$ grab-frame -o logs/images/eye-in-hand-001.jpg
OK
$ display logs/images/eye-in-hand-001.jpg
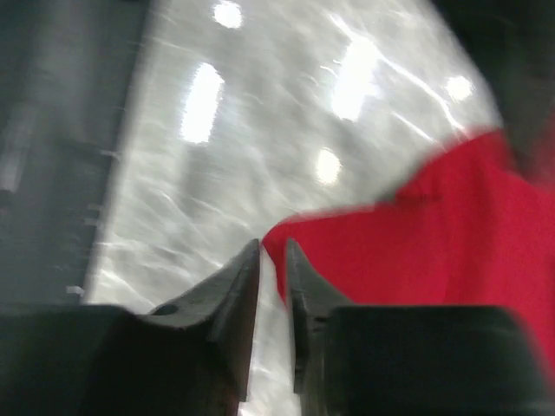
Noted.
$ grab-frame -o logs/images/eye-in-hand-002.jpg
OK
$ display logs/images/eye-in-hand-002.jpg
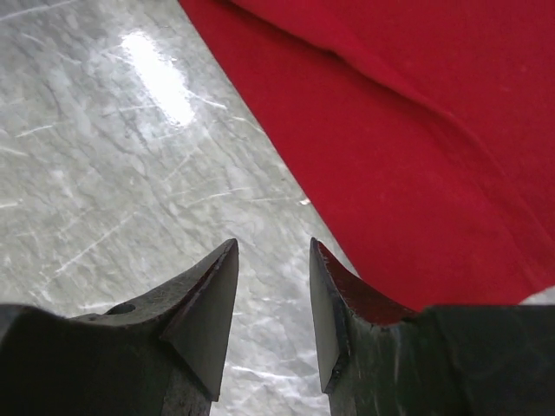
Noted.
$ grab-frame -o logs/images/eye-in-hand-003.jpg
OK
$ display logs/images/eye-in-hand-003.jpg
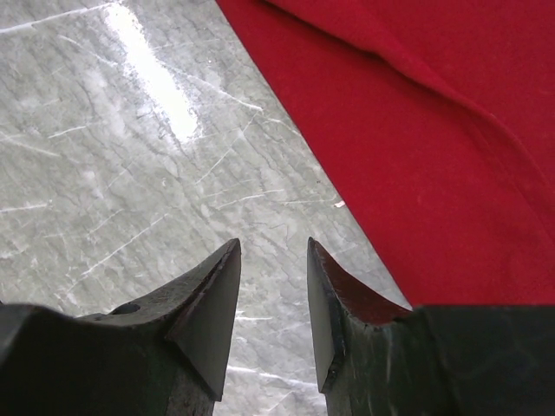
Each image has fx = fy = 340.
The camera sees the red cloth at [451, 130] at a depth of 216 mm.
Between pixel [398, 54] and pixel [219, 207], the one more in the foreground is pixel [398, 54].
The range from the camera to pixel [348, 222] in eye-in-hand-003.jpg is 236 mm.
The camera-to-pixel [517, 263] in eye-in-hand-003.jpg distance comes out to 224 mm.
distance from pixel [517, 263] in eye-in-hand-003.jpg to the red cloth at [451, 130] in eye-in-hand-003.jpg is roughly 99 mm
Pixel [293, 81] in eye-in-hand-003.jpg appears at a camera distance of 222 mm.
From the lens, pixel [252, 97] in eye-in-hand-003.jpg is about 228 mm away.
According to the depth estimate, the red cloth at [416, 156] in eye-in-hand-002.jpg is 220 mm from the camera.
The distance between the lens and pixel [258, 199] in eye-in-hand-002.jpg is 240 mm.
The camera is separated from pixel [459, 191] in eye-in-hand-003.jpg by 221 mm.
